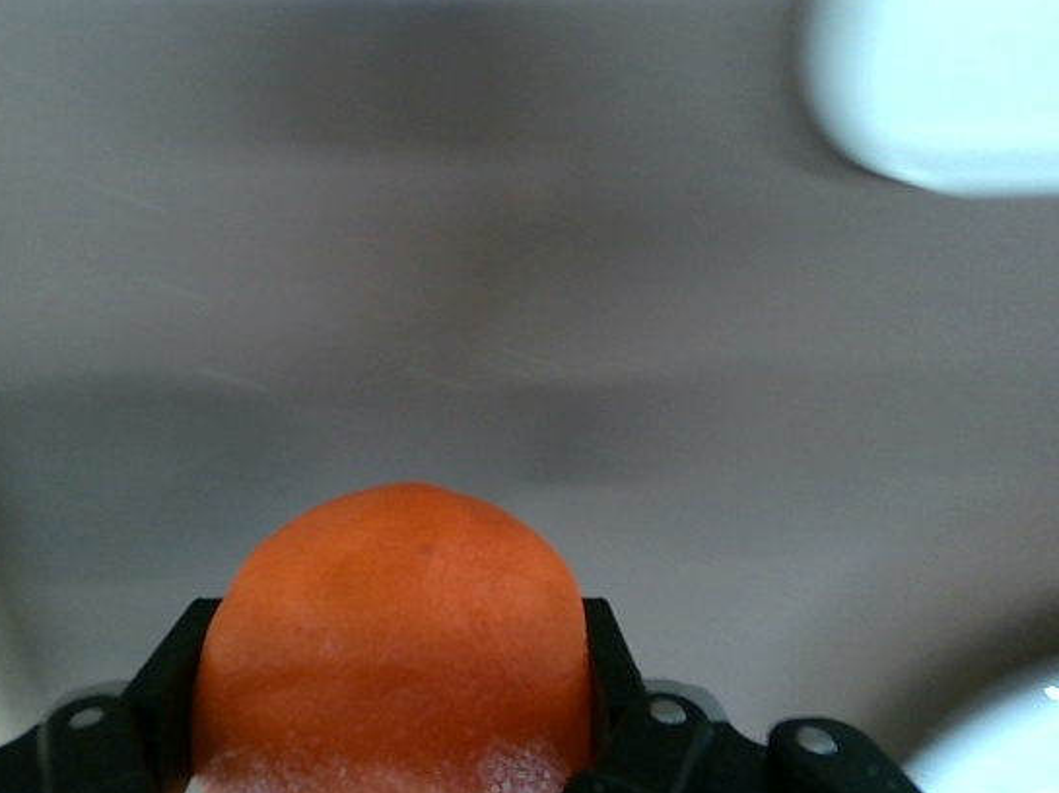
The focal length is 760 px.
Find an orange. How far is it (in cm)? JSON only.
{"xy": [395, 654], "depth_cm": 11.5}
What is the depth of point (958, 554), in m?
0.250
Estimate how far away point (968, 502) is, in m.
0.239
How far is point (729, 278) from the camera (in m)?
0.195
